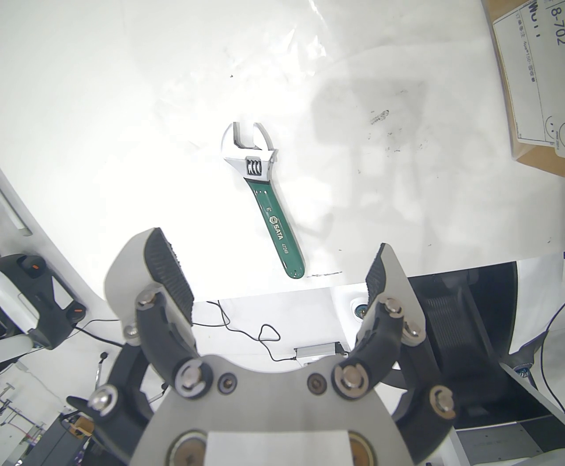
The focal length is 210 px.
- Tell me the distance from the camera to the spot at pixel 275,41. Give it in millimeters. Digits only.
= 135
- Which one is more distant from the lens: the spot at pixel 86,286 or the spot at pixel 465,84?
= spot at pixel 86,286
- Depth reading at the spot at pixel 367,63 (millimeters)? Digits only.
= 132
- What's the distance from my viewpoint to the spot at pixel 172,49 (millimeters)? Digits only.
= 146
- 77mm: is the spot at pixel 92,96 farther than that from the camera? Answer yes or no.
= Yes
